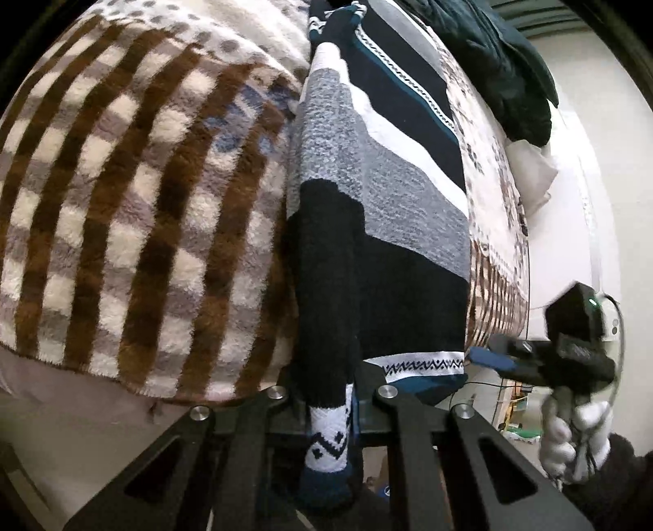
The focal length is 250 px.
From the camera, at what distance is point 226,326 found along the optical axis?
0.109 metres

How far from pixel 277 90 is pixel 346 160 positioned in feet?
0.209

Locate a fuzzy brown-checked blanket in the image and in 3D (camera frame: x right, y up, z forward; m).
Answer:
(123, 213), at (-0.083, 0.026, 0.073)

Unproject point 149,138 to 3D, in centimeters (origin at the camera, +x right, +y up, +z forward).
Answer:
(-7.8, 6.1, 7.6)

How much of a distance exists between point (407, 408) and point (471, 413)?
0.023 metres

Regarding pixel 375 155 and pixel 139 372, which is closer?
pixel 139 372

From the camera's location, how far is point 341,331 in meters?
0.089

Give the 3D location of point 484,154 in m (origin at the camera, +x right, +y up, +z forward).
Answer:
(0.331, 0.260, 0.409)

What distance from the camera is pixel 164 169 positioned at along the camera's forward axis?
0.083m

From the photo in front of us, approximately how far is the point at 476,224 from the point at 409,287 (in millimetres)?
210

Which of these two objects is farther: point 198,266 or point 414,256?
point 414,256

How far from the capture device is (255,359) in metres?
0.118

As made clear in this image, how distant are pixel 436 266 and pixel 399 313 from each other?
56mm

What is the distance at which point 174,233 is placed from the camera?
3.53 inches

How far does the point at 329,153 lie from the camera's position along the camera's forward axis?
105mm

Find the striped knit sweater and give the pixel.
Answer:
(380, 213)

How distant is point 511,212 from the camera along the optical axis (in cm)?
52.4

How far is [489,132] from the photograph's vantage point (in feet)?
1.671

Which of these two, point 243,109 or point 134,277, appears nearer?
point 134,277
